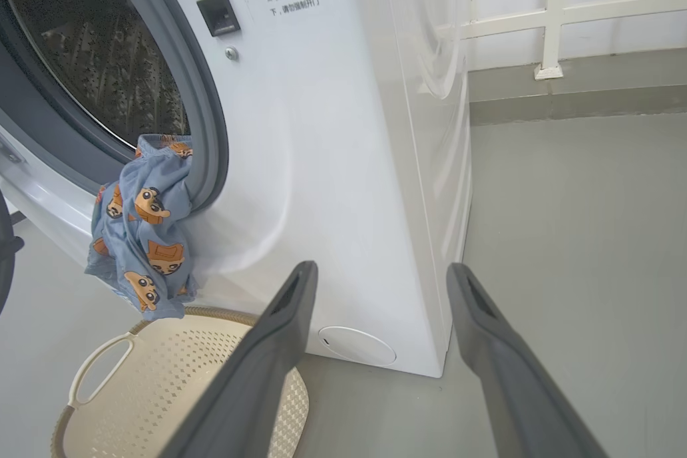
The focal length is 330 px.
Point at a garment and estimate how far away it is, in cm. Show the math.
Pixel: (146, 237)
Edges: (136, 156), (142, 318)
Apparent size = √((142 - 136)² + (318 - 156)²) = 162 px
Real size ≈ 16.6 cm
Depth = focal length × real size / apparent size = 330 × 16.6 / 162 = 33.8 cm
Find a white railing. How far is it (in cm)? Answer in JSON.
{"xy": [549, 32], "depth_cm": 78.1}
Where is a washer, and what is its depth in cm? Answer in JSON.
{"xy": [345, 146], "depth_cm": 20.2}
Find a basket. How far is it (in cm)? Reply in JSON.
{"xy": [146, 379], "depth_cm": 47.6}
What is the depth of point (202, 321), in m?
0.470
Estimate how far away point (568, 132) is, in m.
0.767
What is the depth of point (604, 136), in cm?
72.5
